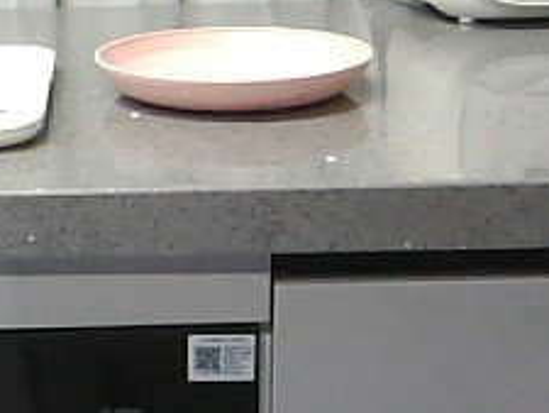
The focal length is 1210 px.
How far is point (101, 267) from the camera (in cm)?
69.3
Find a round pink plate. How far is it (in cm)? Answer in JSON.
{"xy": [247, 62], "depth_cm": 93.1}
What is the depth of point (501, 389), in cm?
71.7
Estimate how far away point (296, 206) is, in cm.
67.2
